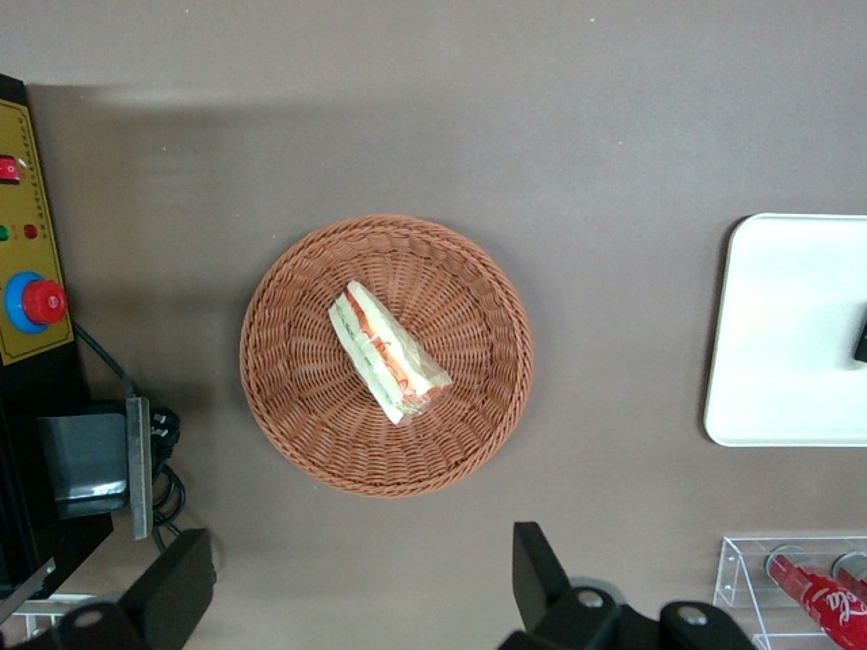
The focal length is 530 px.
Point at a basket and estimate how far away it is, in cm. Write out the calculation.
Pixel: (285, 405)
Opposite edges: (240, 356), (533, 356)
Size in pixels = 533 - 240 = 293 px
Physical size ≈ 29.0 cm
Depth = focal length * physical size / size in pixels = 530 * 29.0 / 293 = 52.5 cm
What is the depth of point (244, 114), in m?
0.520
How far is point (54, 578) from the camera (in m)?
0.511
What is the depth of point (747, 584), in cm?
65.9
